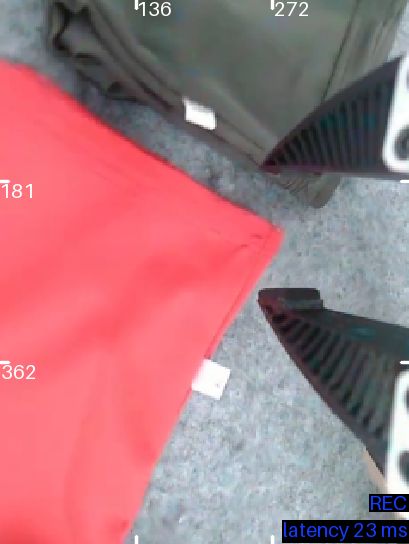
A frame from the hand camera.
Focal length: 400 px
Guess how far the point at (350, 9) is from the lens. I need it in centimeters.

22.2

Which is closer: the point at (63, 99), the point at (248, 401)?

point at (63, 99)

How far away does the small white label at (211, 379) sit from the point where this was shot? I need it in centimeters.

21.1

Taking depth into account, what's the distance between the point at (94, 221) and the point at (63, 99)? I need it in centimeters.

5.7

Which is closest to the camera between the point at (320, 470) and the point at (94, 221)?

point at (94, 221)

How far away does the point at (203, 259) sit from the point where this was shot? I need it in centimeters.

20.9

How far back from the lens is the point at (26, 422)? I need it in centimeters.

17.8

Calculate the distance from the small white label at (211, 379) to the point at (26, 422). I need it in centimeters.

8.9

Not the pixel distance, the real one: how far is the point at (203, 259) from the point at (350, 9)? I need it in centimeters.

16.6

